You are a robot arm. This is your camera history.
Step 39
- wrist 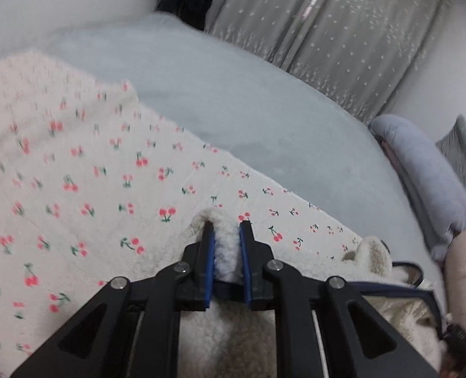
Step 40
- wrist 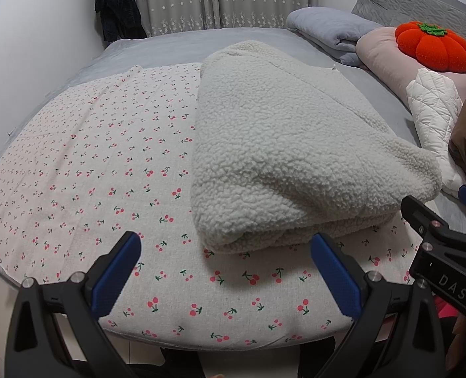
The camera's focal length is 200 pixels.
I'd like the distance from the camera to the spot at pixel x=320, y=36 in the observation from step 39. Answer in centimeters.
130.9 cm
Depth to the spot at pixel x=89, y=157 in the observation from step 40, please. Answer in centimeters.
30.0 cm
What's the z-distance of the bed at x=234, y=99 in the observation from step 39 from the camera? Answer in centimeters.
36.5 cm
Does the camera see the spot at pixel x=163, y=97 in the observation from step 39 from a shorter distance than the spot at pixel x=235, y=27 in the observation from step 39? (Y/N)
Y
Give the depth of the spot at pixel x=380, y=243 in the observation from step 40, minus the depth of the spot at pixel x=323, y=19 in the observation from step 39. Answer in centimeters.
-100.0 cm
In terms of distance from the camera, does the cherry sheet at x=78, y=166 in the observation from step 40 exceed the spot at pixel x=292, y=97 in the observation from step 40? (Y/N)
Y
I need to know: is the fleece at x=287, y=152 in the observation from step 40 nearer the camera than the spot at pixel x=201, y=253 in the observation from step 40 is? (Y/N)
Y
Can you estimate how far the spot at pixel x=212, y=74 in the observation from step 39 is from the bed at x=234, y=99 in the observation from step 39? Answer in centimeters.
12.0 cm
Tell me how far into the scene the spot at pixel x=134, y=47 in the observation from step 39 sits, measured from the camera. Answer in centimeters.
38.7 cm
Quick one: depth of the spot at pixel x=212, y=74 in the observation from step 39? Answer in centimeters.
41.9 cm
